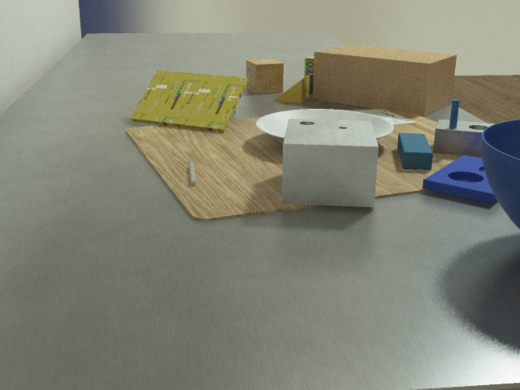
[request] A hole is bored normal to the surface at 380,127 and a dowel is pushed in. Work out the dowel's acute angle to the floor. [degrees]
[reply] Approx. 56 deg.
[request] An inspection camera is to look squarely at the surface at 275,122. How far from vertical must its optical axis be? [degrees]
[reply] Approx. 33 deg.
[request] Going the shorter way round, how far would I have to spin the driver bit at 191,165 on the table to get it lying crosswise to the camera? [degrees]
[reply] Approx. 83 deg.
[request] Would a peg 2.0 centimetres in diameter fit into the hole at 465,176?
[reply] Yes.
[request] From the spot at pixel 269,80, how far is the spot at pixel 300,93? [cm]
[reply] Approx. 8.3 centimetres.
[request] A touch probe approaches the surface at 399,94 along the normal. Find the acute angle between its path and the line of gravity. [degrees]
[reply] Approx. 90 deg.
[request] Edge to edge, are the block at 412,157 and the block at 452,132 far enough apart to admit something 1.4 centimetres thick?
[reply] No.
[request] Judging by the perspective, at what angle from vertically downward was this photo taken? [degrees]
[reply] Approx. 70 deg.
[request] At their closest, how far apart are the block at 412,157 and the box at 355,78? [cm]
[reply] Approx. 17.6 centimetres.
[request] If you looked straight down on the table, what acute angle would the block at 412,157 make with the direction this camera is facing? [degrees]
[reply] Approx. 7 deg.
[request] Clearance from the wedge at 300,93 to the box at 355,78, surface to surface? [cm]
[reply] Approx. 1.1 centimetres.
